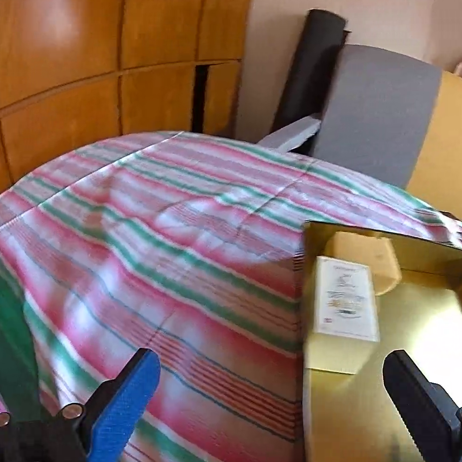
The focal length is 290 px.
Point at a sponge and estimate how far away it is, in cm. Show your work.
Pixel: (370, 252)
Opposite edges: (338, 231), (400, 282)
Span in pixels = √((400 − 338)² + (282 − 231)²) = 80 px
Real span ≈ 8.7 cm
Depth = focal length × real span ÷ span in pixels = 290 × 8.7 ÷ 80 = 31.5 cm
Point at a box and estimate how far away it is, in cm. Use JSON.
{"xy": [345, 299], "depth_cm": 23.4}
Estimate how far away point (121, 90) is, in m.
0.63
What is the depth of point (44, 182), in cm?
40.9
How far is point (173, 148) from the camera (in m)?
0.55
